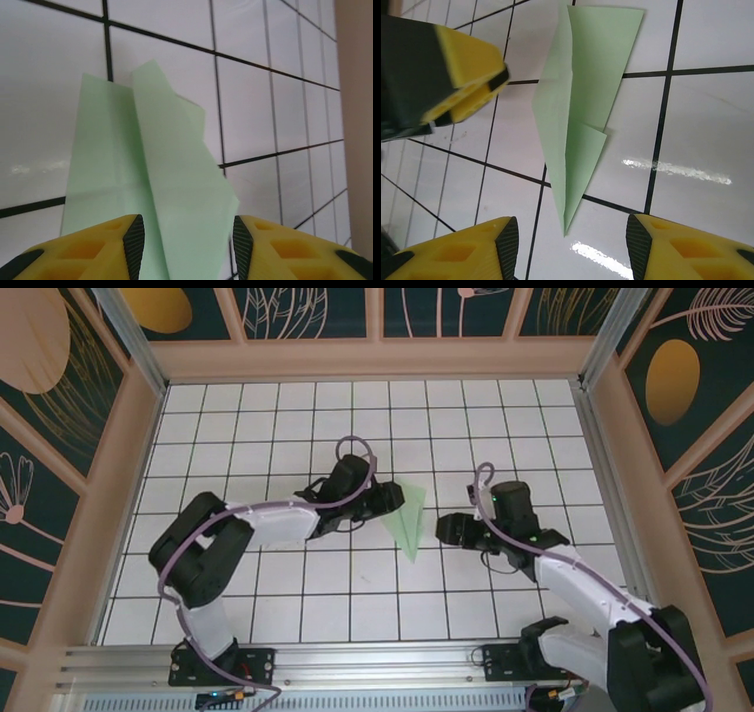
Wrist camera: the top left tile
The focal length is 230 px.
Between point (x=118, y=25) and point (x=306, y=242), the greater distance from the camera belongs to point (x=118, y=25).
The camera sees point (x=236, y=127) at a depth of 21.9 cm.
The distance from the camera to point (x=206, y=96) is 19.4 cm.
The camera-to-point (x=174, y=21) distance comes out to 17.3 cm.
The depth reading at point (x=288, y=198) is 28.6 cm.
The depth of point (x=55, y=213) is 11.4 cm.
